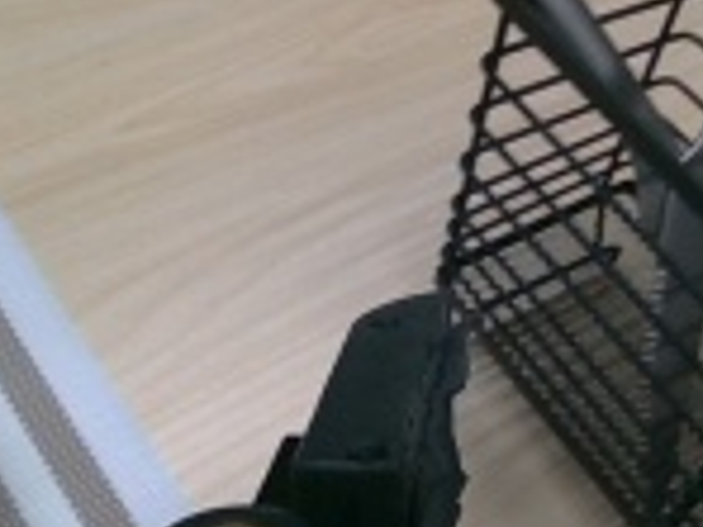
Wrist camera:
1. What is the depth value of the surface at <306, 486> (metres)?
0.076
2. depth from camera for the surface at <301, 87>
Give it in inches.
15.2
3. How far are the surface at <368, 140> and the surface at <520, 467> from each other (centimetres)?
13.6
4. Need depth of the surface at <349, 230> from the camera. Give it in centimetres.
34.8
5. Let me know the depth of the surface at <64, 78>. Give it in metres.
0.381
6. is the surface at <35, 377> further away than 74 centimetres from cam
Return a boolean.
False
